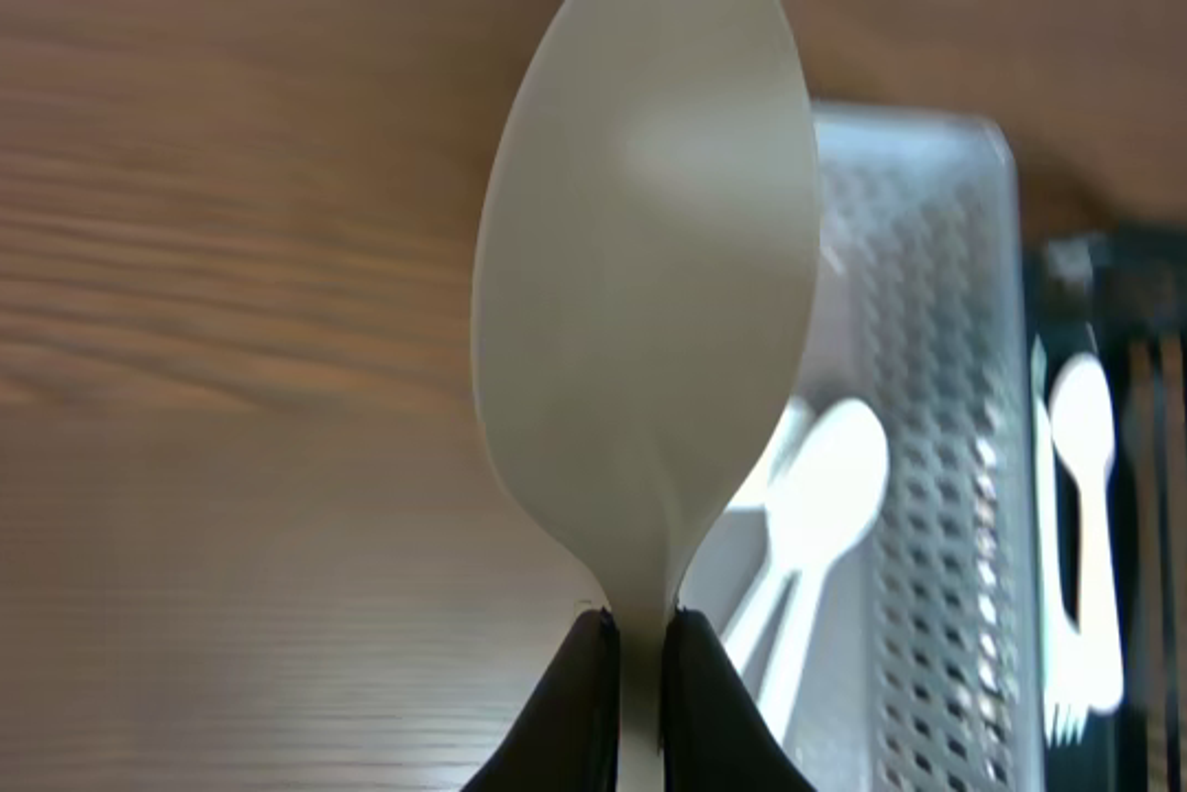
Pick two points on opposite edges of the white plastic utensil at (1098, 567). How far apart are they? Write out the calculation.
True size ≈ 16.5 cm
Edges: (1075, 357), (1114, 707)
Size in the image = √((1114 - 1075)² + (707 - 357)²) = 352 px
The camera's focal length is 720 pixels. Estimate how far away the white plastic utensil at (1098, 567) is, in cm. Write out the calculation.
Depth = focal length × true size / size in the image = 720 × 16.5 / 352 = 33.8 cm
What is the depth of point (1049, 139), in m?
0.37
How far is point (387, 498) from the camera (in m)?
0.29
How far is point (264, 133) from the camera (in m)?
0.29
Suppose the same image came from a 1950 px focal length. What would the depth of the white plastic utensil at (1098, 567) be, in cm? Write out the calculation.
Depth = focal length × true size / size in the image = 1950 × 16.5 / 352 = 91.4 cm
